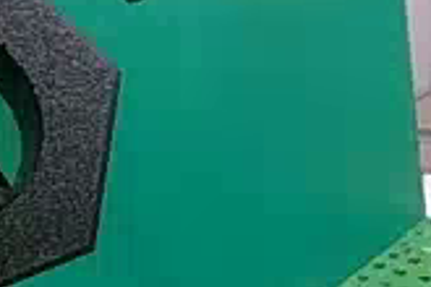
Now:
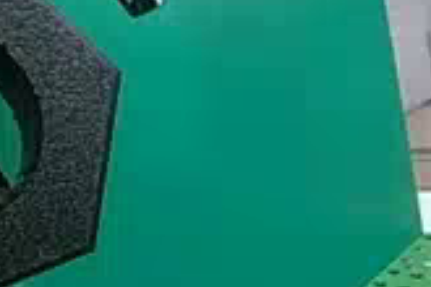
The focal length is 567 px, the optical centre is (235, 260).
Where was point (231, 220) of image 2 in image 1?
[232, 197]
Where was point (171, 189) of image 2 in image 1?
[174, 164]
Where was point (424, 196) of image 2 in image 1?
out of view
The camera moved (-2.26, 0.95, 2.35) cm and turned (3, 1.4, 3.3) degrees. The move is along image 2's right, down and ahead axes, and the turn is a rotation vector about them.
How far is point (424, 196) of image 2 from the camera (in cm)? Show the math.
In image 1: out of view, so can't triangulate
Depth by eye ≈ 169.4 cm
